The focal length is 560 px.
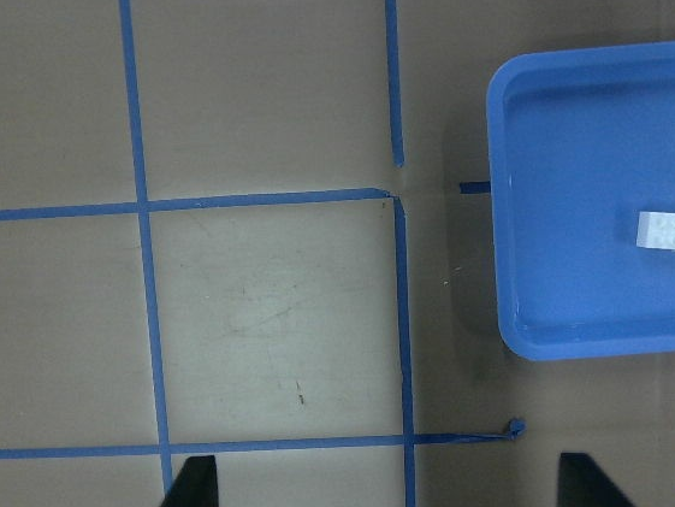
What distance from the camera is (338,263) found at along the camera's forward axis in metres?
0.53

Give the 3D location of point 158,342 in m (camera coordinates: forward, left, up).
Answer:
(0.541, 0.173, -0.086)

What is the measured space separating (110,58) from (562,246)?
1.479ft

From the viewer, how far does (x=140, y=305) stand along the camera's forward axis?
538mm

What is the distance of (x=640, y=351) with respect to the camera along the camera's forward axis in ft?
1.62

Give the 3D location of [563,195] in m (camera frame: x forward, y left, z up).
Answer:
(0.510, -0.208, 0.053)

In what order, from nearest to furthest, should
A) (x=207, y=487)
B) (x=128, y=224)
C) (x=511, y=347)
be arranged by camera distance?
(x=207, y=487), (x=511, y=347), (x=128, y=224)

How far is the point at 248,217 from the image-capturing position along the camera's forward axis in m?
0.53

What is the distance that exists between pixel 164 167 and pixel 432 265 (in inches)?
10.49

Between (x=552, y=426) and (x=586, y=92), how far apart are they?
314 millimetres

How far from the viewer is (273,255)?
528mm

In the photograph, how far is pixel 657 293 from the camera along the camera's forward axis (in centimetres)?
51.5

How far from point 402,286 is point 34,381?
37.2 centimetres

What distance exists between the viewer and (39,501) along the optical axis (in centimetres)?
56.3

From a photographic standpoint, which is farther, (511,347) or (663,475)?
(663,475)

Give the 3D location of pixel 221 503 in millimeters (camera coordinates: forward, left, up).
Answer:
(554, 115, -249)

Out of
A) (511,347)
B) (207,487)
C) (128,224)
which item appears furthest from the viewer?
(128,224)

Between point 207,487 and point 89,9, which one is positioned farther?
point 89,9

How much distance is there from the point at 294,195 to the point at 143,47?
0.627 feet

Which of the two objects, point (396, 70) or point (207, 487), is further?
point (396, 70)

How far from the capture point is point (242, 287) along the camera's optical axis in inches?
20.94

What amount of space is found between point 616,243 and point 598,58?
166 mm

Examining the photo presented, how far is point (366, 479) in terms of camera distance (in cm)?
54.5
